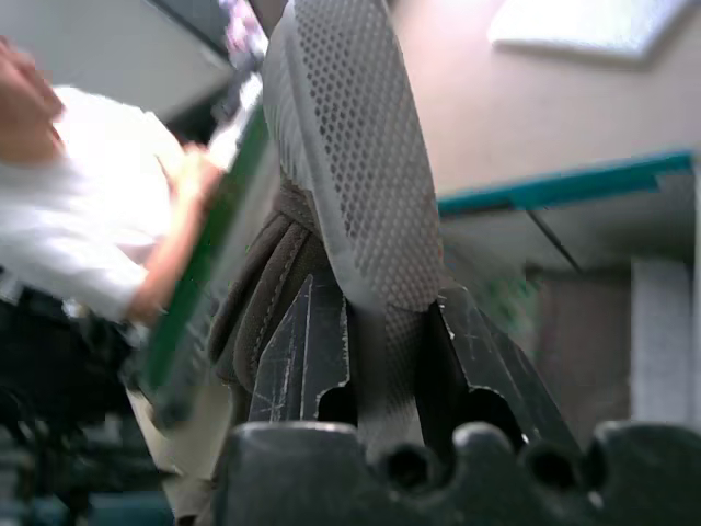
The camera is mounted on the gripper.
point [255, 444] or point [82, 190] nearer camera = point [255, 444]
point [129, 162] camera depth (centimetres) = 81.5
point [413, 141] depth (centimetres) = 7.0
